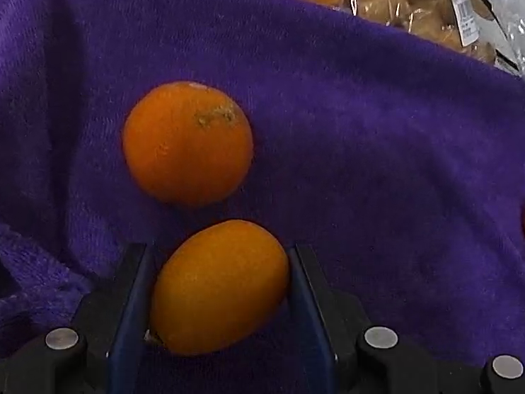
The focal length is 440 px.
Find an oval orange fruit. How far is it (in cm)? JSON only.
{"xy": [218, 285], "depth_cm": 10.7}
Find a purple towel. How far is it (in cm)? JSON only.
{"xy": [367, 114], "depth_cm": 19.9}
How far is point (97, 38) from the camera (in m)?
0.160
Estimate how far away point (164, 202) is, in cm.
14.0
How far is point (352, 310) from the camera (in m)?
0.089
